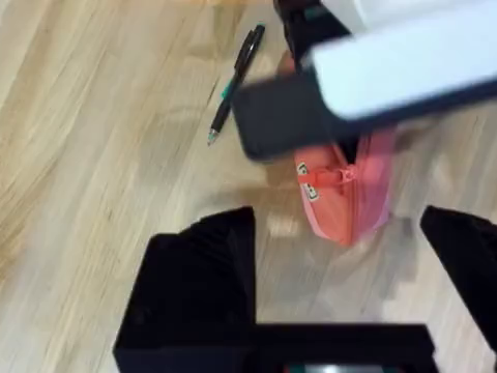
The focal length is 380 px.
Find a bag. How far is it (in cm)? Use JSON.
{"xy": [345, 185], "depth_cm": 31.5}
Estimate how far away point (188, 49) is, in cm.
42.8
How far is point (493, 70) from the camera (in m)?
0.125
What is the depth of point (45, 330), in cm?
40.7
